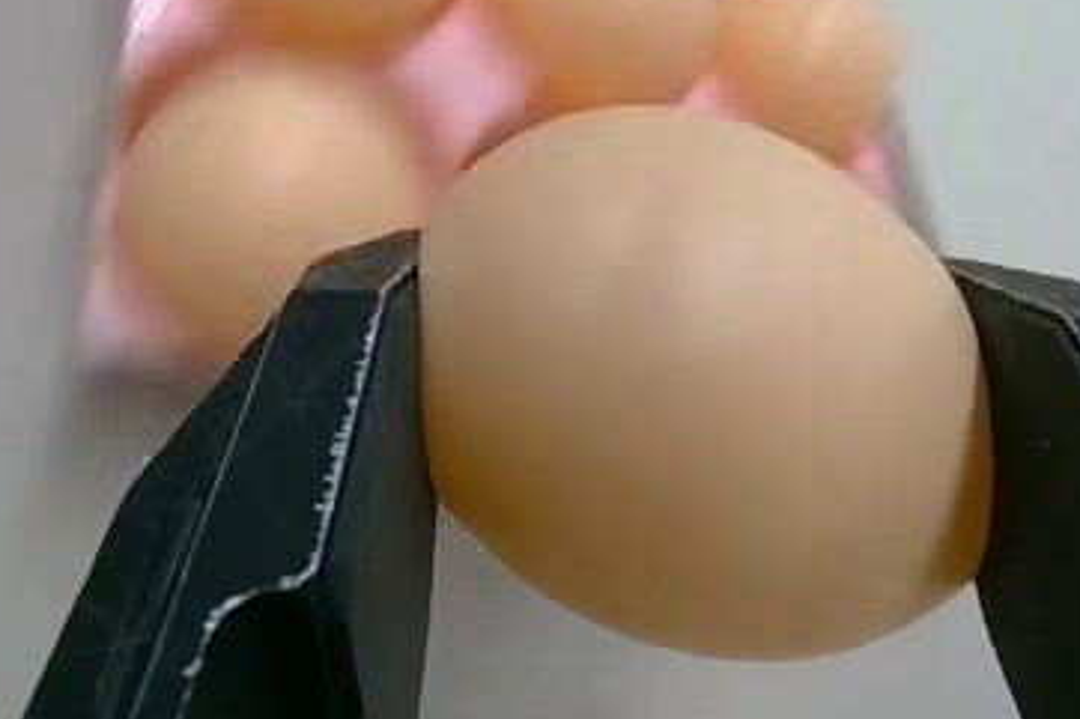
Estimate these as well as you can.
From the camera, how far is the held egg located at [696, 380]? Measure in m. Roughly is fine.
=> About 0.08 m from the camera.
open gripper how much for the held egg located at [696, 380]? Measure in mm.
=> Probably around 41 mm.
